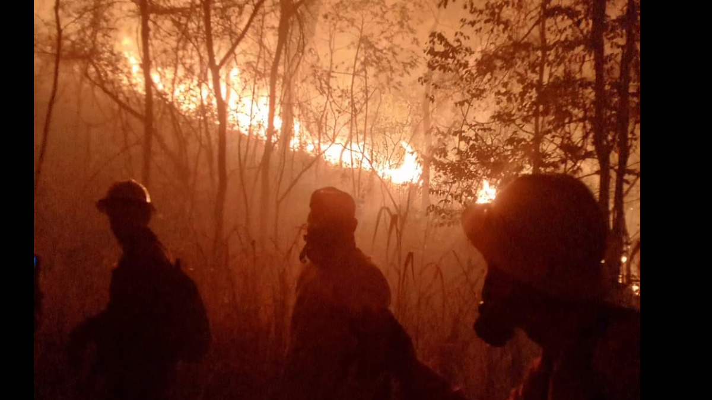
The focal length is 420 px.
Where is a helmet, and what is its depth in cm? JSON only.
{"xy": [125, 195], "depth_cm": 196.9}
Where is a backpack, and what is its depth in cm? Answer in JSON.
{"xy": [185, 317], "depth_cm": 194.7}
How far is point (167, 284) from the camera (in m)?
1.926
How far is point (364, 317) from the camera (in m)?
1.687
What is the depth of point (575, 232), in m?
1.226
